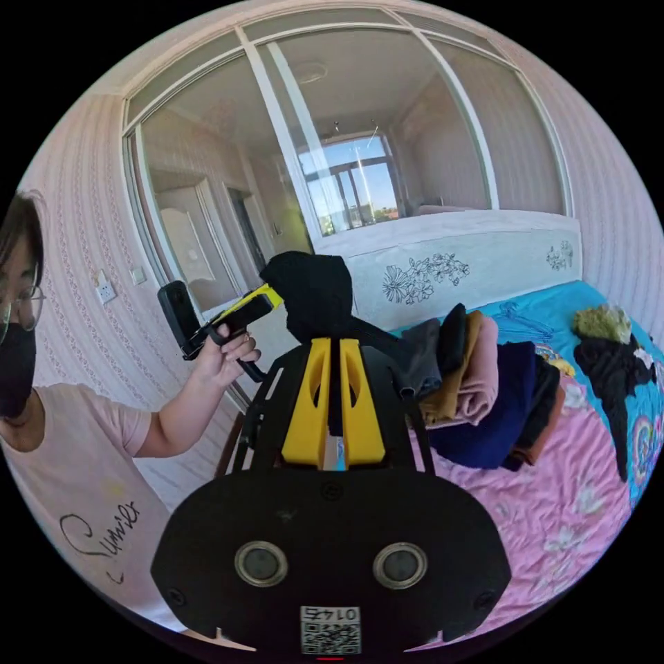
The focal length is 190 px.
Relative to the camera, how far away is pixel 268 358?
116.8cm

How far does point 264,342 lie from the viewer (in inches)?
44.71
